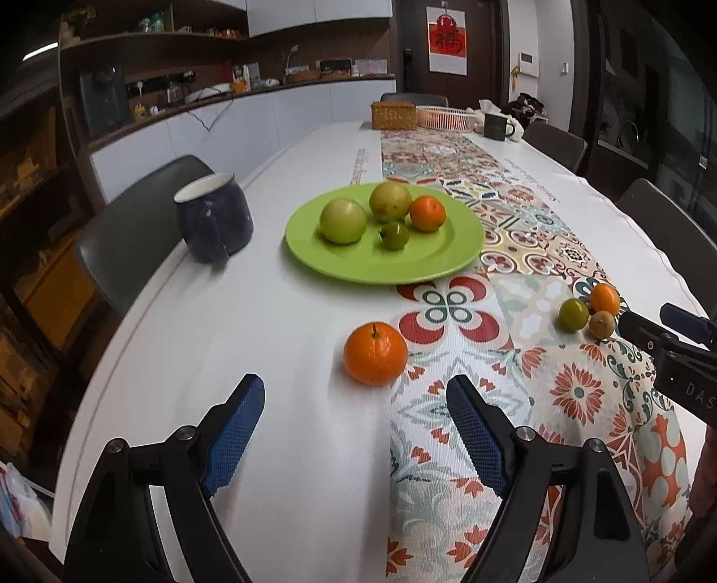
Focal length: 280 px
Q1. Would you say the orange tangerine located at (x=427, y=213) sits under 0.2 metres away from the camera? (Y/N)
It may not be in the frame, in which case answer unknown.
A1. N.

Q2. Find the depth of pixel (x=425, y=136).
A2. Roughly 0.725 metres.

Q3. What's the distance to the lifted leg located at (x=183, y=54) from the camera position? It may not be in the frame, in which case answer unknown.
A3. unknown

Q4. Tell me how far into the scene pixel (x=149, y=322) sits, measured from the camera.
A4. Roughly 0.232 metres.

